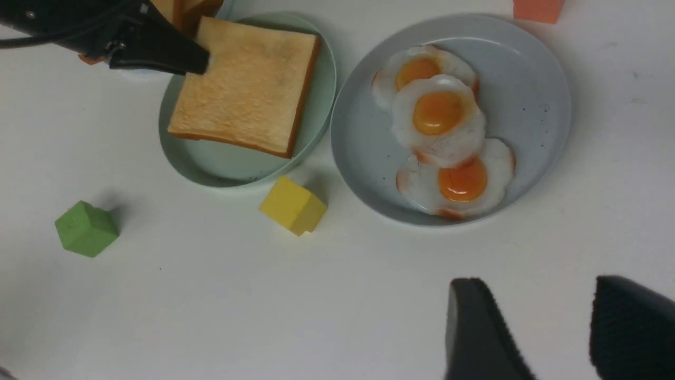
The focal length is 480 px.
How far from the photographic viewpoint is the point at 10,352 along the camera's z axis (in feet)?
1.535

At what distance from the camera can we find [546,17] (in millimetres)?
392

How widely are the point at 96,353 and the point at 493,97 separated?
41.3 centimetres

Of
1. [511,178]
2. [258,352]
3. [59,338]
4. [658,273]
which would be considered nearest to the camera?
[658,273]

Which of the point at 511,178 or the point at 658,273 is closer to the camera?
the point at 658,273

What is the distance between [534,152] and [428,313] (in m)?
0.144

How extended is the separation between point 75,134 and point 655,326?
58.9 centimetres

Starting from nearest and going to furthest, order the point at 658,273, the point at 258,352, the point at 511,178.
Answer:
the point at 658,273, the point at 511,178, the point at 258,352

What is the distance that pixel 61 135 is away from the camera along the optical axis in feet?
1.798

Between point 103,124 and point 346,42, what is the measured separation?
0.287 m

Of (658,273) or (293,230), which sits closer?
(658,273)

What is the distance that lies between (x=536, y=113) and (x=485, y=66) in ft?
0.196

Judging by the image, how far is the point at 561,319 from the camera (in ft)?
1.051

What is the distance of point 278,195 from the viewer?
38.5 centimetres

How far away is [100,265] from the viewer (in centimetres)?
46.7

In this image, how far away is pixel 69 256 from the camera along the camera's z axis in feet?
1.586

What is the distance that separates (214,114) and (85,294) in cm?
21.5

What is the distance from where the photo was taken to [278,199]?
0.383m

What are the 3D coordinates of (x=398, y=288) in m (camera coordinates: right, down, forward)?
(0.039, 0.069, 0.364)

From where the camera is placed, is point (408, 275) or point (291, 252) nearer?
point (408, 275)

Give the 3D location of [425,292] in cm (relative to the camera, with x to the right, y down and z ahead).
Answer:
(5.8, 7.0, 35.6)

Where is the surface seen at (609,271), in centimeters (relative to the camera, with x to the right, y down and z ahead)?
(17.4, 4.8, 32.0)

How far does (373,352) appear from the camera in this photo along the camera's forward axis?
0.355m
